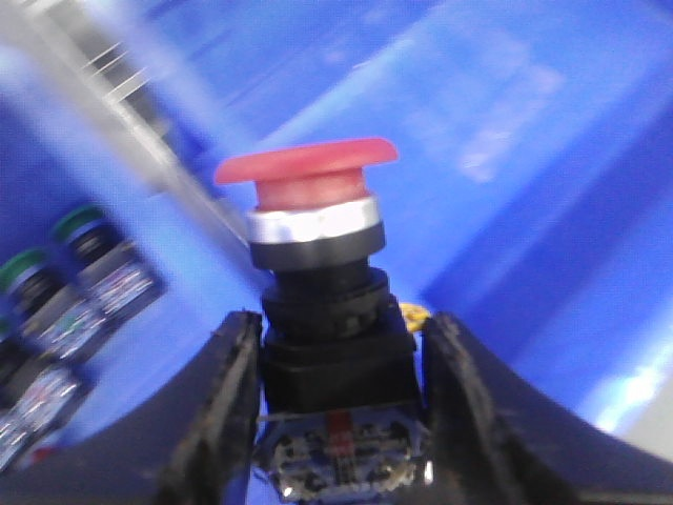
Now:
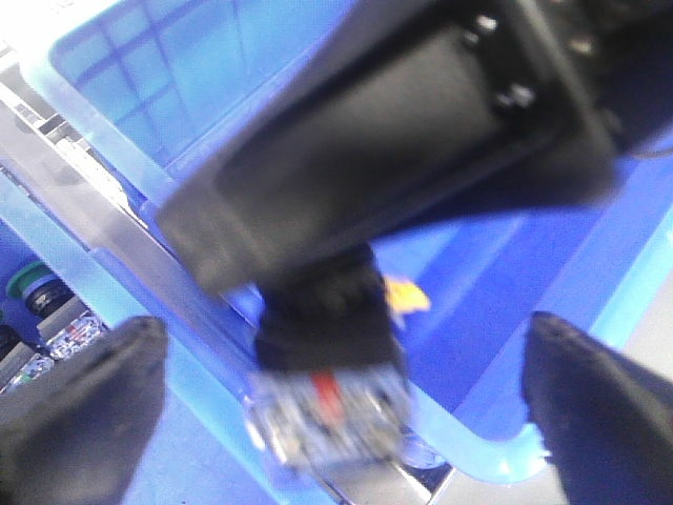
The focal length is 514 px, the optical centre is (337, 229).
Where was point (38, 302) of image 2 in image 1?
[82, 248]
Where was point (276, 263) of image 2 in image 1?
moved
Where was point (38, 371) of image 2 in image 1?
[79, 319]
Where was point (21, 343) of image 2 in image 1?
[65, 288]
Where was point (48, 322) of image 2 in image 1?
[91, 269]
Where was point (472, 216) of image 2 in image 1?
moved
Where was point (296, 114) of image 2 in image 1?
moved
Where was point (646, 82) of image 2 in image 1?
out of view
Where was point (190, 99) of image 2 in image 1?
[243, 50]
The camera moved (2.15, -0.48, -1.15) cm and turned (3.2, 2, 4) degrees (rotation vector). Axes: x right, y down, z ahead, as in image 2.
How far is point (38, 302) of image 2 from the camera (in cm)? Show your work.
Same point in image 1: (82, 248)
Lens distortion: small
With the camera's turn undone = (82, 248) rotated by (-3.2, -2, -4) degrees = (61, 296)
Disparity in x = 61 - 38 = 23 px
Pixels from centre = 61 - 337 = -276 px
Depth = (focal length * move right - pixels from centre * move ahead) / disparity = (514 * 2.15 - (-276) * (-1.15)) / 23 = (1105.1 - 317.4) / 23 = 787.7 / 23 = 34.2 cm
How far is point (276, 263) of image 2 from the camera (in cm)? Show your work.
Same point in image 1: it moved, so can't triangulate
Estimated depth: about 9.1 cm
